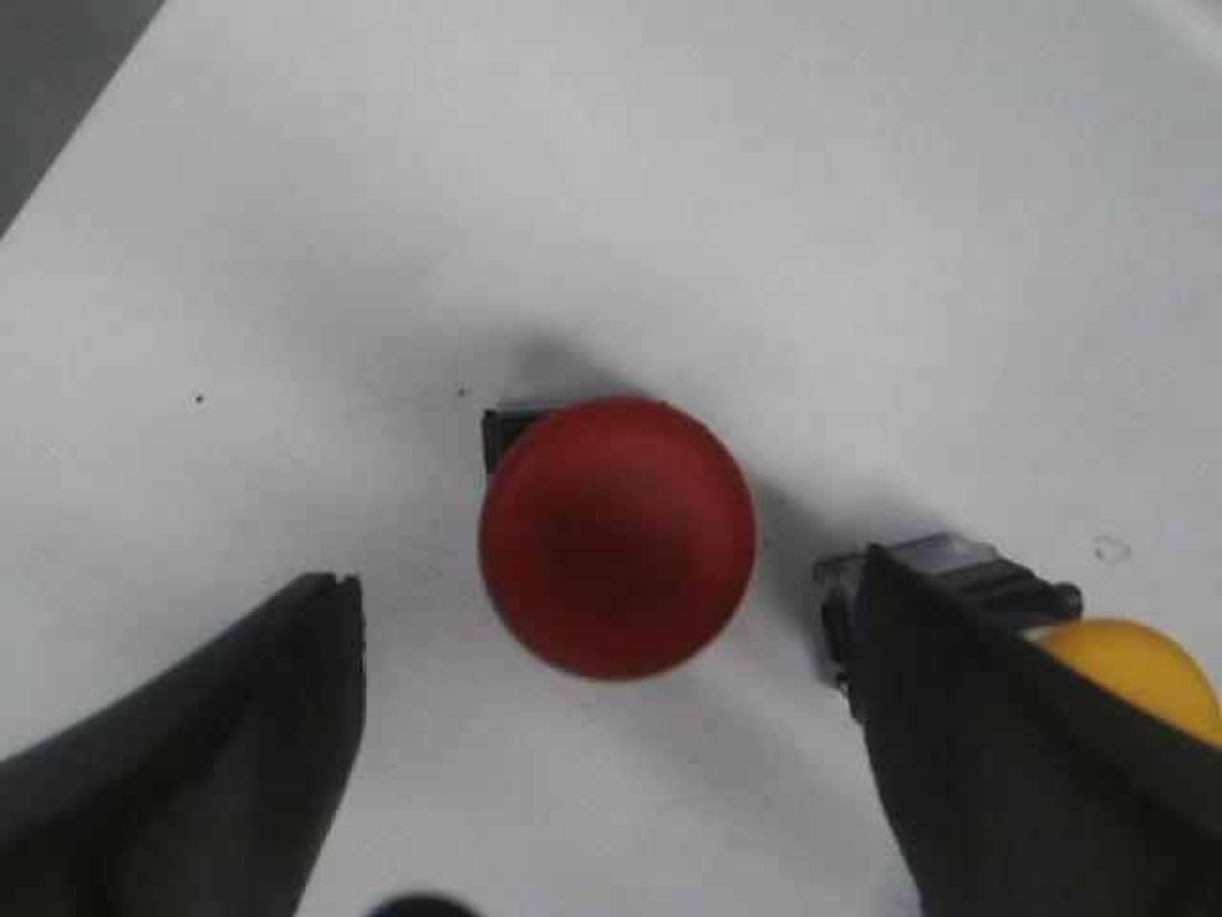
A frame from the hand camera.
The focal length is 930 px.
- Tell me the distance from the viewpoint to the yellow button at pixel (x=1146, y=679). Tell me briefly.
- Roughly 13.8 cm from the viewpoint.
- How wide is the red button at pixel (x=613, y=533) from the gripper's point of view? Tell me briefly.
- Something like 3.8 cm.
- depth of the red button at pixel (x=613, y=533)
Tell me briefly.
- Depth: 12.7 cm.
